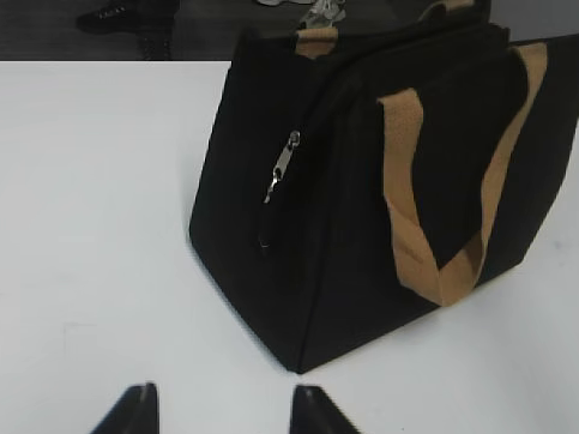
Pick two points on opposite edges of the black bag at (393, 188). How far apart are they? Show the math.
True span ≈ 24.6 cm
Opposite edges: (209, 144), (541, 224)
Apparent span = √((541 − 209)² + (224 − 144)²) = 342 px
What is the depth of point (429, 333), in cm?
43.5
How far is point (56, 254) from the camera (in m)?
0.475
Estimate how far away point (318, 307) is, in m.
0.360
